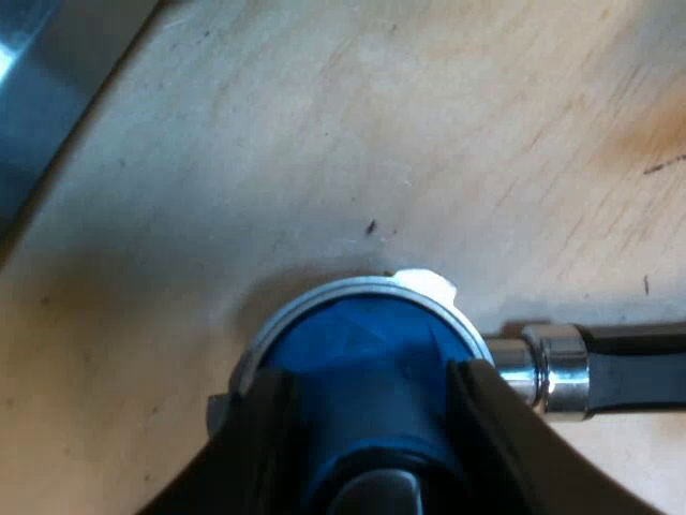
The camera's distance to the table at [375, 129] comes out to 187 mm.
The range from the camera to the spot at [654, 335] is 173 mm.
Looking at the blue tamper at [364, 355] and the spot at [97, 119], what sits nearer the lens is the blue tamper at [364, 355].
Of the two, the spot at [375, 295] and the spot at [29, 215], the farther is the spot at [29, 215].
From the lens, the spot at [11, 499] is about 166 mm away.
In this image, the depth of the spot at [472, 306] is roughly 188 mm.
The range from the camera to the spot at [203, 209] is 178 mm.
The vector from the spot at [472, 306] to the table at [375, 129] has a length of 58 mm.
